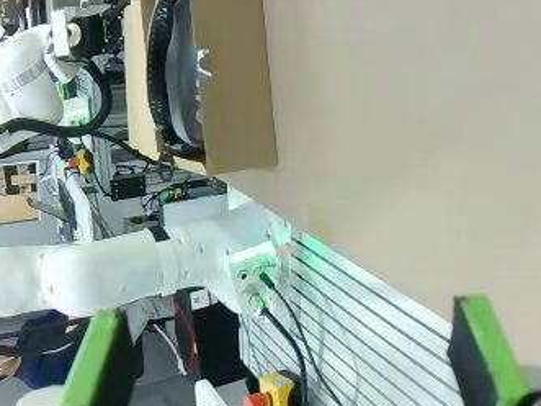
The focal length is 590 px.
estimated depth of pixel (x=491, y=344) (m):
0.11
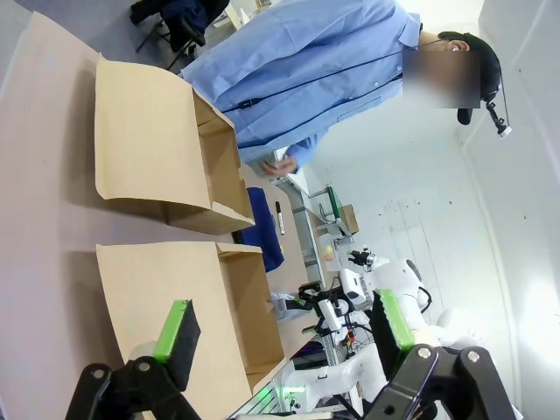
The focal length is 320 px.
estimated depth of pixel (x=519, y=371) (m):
2.61
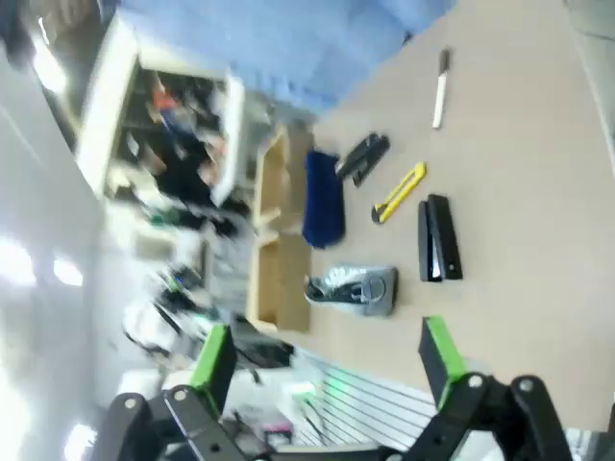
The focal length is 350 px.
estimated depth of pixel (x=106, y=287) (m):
5.12
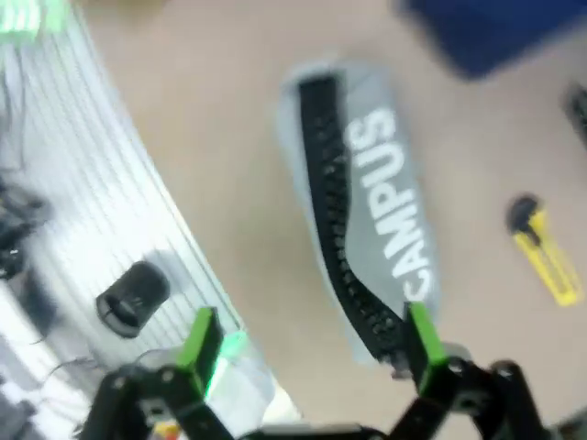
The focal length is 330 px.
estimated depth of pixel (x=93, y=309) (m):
0.56
